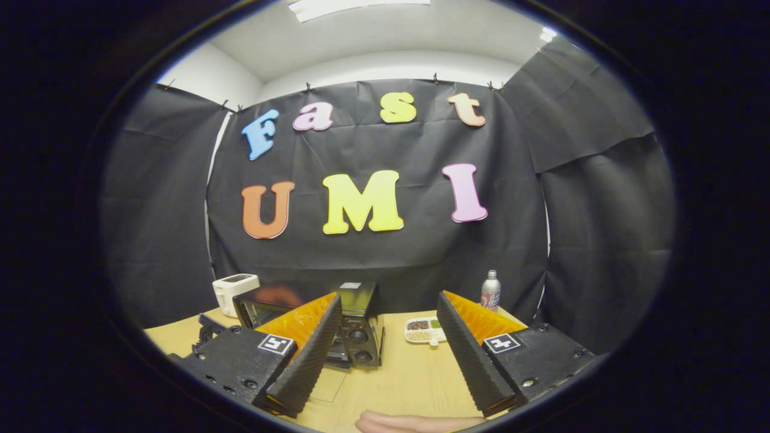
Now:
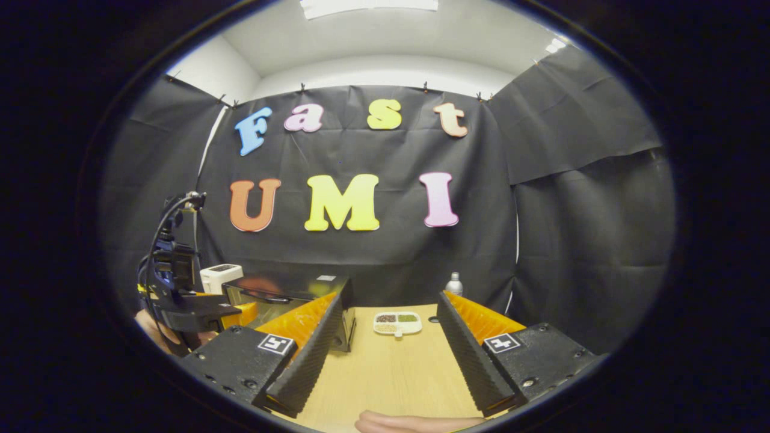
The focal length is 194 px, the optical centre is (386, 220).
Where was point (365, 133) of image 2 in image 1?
[379, 127]
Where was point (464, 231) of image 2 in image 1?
[494, 225]
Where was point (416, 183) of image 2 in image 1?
[439, 177]
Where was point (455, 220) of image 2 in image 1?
[484, 213]
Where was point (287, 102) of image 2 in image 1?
[293, 103]
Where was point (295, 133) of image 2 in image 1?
[305, 132]
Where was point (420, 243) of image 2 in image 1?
[448, 240]
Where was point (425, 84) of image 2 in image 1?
[434, 75]
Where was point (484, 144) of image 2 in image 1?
[504, 132]
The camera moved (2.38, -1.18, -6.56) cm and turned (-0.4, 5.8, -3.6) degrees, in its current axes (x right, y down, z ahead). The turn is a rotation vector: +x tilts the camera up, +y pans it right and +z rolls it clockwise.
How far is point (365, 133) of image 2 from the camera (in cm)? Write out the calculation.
In image 1: (379, 127)
Lens distortion: too large to triangulate
Depth ≈ 91.2 cm
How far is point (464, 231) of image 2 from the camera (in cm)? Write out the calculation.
In image 1: (494, 225)
Lens distortion: too large to triangulate
Depth ≈ 89.2 cm
